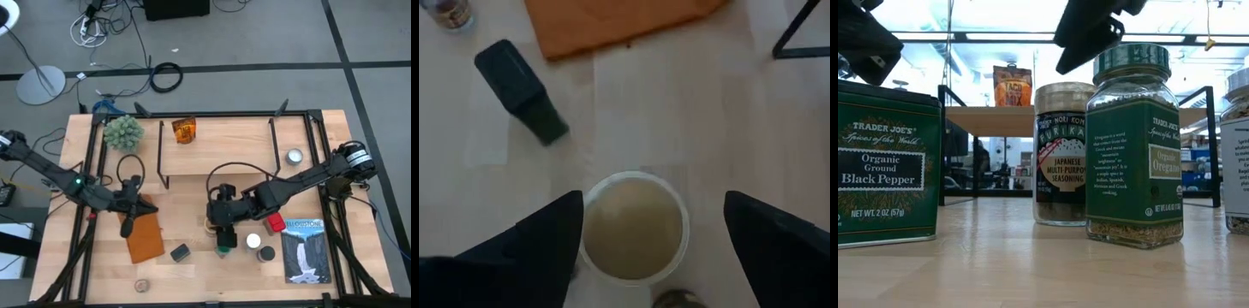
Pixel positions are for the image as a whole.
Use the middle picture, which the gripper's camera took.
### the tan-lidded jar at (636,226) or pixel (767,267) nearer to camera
pixel (767,267)

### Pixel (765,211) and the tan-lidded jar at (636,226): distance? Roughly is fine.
0.07 metres

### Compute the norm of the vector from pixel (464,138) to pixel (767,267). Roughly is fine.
0.28 metres

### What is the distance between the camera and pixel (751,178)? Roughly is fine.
0.26 metres

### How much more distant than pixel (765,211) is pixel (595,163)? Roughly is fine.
0.18 metres

